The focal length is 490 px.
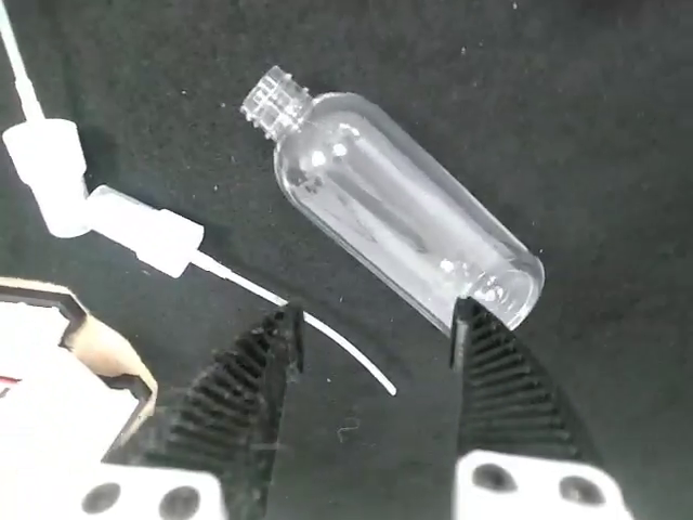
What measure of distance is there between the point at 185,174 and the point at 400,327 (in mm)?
109

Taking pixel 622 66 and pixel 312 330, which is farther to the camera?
pixel 312 330

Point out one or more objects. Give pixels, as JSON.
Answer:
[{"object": "uncapped clear bottle", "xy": [401, 222]}]

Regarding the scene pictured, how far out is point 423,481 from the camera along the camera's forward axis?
0.851 ft

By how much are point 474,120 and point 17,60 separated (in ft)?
0.52

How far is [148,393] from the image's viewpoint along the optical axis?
0.817 ft

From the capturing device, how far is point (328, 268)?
0.20m

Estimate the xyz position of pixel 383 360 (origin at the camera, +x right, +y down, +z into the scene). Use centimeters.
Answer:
(2.0, 4.8, 22.3)

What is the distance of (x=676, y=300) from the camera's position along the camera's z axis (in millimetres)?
196

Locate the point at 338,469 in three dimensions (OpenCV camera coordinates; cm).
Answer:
(-0.1, 11.4, 26.2)

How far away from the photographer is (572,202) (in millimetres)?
180

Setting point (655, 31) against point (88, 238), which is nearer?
point (655, 31)

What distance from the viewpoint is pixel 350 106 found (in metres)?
0.15

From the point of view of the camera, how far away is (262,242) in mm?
200

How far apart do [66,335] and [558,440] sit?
22.1 centimetres

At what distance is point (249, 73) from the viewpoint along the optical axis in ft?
0.55

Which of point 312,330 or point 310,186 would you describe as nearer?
point 310,186

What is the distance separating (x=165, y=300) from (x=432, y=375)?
12.5 centimetres
